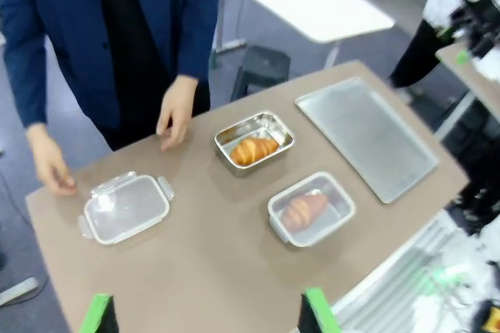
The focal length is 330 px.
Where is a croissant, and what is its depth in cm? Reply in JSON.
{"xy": [253, 149], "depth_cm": 79.9}
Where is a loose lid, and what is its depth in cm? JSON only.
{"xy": [125, 208], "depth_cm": 76.0}
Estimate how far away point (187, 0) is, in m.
0.658
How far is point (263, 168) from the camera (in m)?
0.832
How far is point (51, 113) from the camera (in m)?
2.040
